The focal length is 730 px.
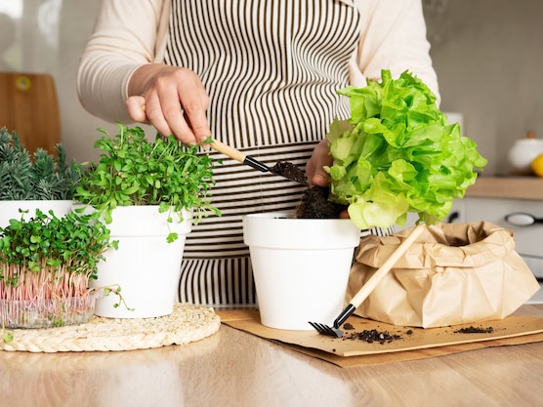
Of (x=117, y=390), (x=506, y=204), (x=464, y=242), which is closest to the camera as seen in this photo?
(x=117, y=390)

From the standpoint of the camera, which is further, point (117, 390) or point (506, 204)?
point (506, 204)

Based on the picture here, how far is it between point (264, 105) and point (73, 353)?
61 cm

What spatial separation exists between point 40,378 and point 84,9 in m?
3.13

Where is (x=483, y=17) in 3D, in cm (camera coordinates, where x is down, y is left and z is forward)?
(-88, -100, 345)

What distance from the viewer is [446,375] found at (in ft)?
2.41

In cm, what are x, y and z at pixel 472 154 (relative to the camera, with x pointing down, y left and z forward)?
(-6, -24, 89)

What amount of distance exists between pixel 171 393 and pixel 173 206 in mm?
289

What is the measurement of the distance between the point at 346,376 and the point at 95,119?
3.10m

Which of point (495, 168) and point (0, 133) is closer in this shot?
point (0, 133)

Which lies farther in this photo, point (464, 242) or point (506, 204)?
point (506, 204)

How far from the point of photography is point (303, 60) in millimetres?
1294

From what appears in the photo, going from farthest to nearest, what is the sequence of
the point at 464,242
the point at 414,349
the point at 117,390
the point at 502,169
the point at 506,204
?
the point at 502,169
the point at 506,204
the point at 464,242
the point at 414,349
the point at 117,390

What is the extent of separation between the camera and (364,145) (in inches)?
34.5

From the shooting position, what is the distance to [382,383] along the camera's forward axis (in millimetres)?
703

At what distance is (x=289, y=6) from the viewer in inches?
49.9

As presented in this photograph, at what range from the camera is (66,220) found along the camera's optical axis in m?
0.81

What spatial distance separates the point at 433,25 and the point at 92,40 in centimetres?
270

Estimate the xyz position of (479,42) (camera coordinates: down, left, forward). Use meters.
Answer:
(-0.76, -0.98, 3.48)

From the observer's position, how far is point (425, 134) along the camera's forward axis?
840 millimetres

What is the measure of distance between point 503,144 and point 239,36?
7.76ft

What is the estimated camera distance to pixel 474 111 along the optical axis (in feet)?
11.5

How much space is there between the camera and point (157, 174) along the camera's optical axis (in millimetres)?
877
